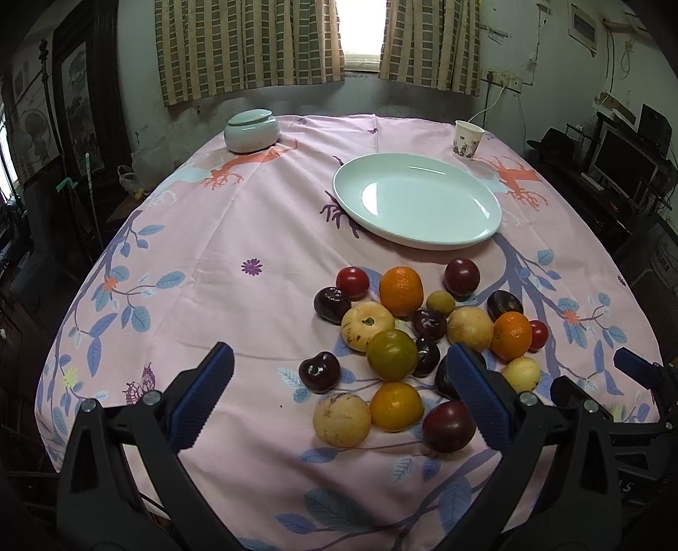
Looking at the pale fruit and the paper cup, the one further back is the paper cup.
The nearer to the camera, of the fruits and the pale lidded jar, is the fruits.
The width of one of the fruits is 1.4 in.
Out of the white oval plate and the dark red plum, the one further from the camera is the white oval plate.
